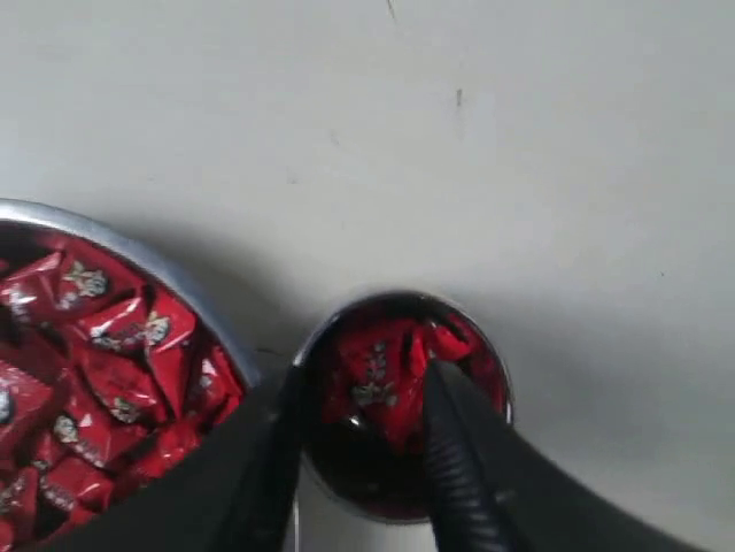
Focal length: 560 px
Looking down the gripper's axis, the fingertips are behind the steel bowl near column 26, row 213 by 9.4 centimetres.
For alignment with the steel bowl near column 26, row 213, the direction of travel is left.
